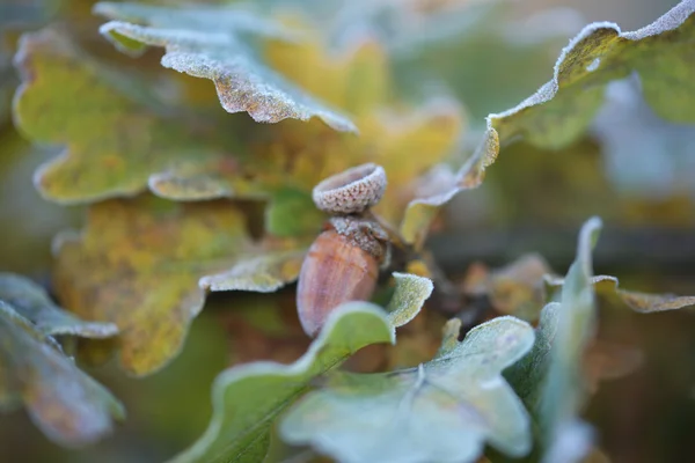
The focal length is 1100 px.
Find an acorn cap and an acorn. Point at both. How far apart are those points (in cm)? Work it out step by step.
Acorn cap: at (351, 190), depth: about 21.4 cm
Acorn: at (343, 247), depth: about 21.8 cm
Gap across the image: about 1.1 cm
Depth gap = 21.8 - 21.4 = 0.4 cm
Distance = sqrt(gap across the image^2 + depth gap^2) = sqrt(1.1^2 + 0.4^2) = 1.2 cm
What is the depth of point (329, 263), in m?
0.218
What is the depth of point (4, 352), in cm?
19.5
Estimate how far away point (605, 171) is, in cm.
31.5
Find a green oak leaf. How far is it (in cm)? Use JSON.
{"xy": [100, 126], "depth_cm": 25.6}
